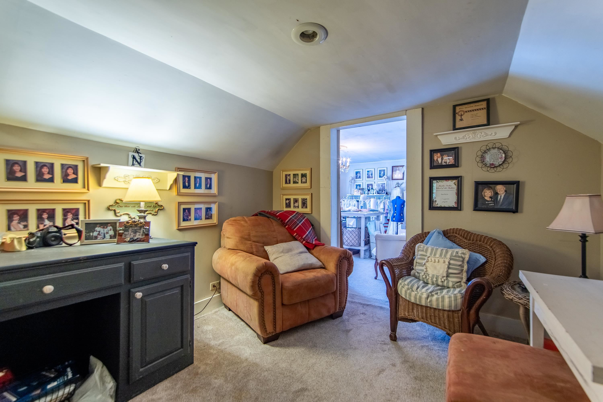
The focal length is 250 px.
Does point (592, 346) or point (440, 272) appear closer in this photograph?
point (592, 346)

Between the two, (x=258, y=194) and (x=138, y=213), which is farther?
(x=258, y=194)

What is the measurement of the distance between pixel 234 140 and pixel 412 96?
1.91 meters

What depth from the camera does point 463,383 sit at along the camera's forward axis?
91 cm

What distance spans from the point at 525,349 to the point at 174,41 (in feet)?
7.97

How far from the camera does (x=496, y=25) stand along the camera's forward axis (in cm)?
140

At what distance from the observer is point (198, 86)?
6.85 ft

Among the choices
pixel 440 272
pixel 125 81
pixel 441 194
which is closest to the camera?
pixel 125 81

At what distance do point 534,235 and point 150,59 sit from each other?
3369 millimetres

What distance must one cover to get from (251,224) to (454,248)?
2.04 m

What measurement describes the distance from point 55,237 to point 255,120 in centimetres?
195

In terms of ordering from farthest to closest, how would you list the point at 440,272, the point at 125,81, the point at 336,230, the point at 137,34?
1. the point at 336,230
2. the point at 440,272
3. the point at 125,81
4. the point at 137,34

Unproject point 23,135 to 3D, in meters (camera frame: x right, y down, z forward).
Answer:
(-1.80, -0.42, 1.63)

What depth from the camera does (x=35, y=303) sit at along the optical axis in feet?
3.98

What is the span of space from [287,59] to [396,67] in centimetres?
82

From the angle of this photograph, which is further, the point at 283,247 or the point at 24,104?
the point at 283,247

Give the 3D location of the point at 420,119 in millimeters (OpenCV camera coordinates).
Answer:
(1277, -871, 2705)

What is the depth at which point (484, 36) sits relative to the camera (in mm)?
1500

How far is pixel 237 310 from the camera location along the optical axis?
2479 millimetres

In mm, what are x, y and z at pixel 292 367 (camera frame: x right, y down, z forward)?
(-63, 1213, 1842)

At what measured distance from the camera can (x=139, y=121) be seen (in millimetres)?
2039

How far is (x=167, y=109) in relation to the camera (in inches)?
82.8

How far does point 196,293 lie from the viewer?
2.66 metres
